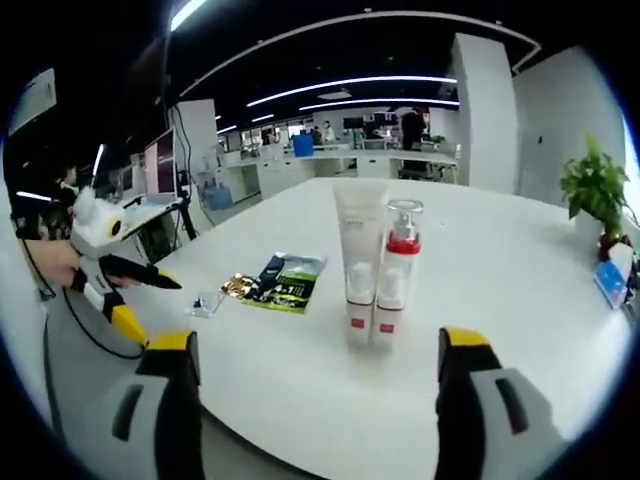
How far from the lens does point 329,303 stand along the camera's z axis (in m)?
0.312

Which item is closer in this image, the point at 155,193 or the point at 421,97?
the point at 155,193

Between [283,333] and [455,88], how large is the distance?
567.1cm

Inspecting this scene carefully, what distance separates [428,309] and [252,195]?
383.3 cm

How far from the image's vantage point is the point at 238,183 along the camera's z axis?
3519 mm

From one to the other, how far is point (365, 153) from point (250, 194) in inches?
87.67

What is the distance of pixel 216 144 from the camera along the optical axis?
3.469 m

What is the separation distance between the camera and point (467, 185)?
81.93 inches

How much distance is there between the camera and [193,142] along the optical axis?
3.244 metres

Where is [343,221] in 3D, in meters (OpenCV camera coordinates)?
(0.028, -0.020, 0.231)

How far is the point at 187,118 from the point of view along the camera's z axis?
9.951ft

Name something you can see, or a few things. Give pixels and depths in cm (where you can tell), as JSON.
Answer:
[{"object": "blue box", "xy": [610, 280]}, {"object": "bottle", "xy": [397, 270], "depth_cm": 18.2}, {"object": "tube", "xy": [358, 255], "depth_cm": 23.7}]

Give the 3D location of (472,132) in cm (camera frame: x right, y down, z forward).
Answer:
(181.8, -125.6, 173.5)

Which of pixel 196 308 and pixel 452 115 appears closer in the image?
pixel 196 308

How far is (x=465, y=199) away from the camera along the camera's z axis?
699 mm

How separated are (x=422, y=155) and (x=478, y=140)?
2.917 ft

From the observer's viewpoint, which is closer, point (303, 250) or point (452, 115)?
point (303, 250)

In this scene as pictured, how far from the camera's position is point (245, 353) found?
237mm
